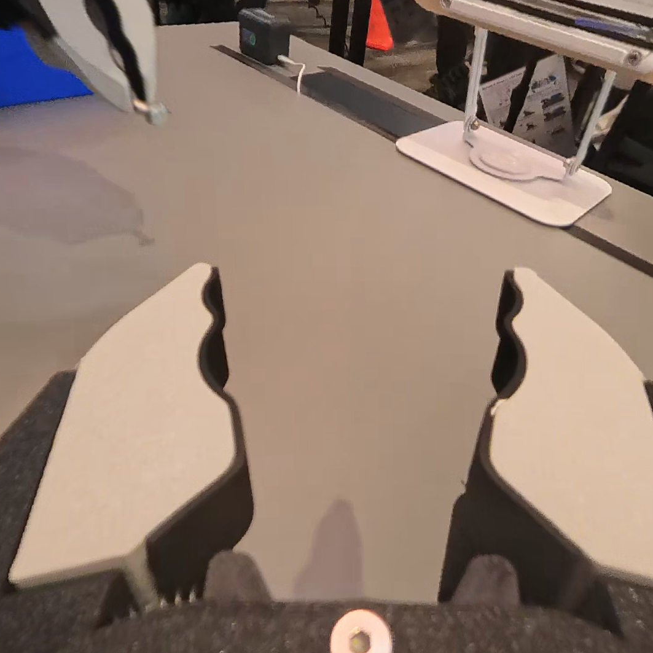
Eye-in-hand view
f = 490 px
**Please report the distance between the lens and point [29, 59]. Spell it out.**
Five hundred nineteen millimetres.

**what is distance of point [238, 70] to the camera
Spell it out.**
Seven hundred six millimetres.

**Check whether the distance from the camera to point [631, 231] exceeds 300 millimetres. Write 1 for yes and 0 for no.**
1

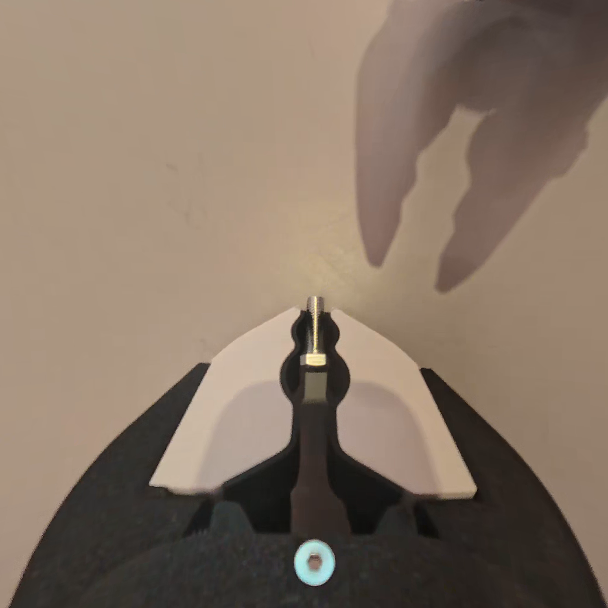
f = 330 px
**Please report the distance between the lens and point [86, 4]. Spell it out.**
One hundred seventy-two millimetres.

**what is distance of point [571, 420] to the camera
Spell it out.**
One hundred thirty-four millimetres.

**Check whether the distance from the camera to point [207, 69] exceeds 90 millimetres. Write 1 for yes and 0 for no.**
1

